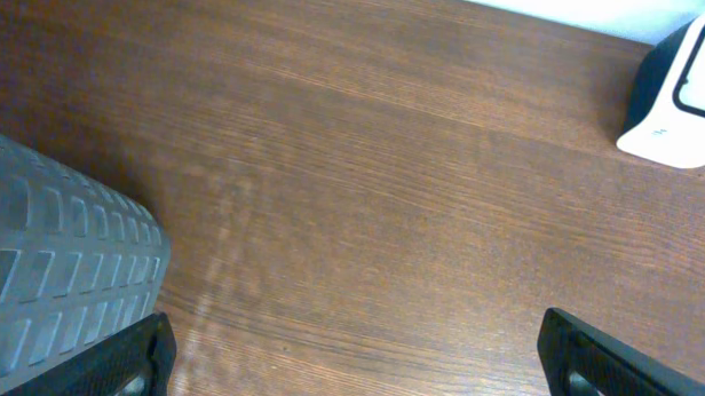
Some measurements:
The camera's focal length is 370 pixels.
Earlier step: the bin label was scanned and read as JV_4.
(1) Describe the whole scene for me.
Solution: The view looks down on a brown wood-grain surface that is mostly empty. A grey basket with a grid of openings is partly in view on the left, and a white and dark object is cut off at the upper right. Two dark gripper tips show along the bottom edge.
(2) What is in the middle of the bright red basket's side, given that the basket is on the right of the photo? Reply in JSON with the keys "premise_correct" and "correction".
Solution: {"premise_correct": false, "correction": "The basket is grey, not bright red, and it is on the left of the photo. Its side has a grid of openings."}
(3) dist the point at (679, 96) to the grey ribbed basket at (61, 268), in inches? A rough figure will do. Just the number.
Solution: 20
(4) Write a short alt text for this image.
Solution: A brown wooden surface with a grey basket on one side and a partly visible white and dark object in a corner.
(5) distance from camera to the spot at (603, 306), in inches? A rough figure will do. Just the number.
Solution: 15
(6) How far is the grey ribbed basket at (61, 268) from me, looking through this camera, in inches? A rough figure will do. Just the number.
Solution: 8
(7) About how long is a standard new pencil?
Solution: About 19 cm (7.5 inches)
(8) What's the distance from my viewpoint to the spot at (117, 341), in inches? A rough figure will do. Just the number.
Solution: 3
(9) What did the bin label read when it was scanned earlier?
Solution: JV_4
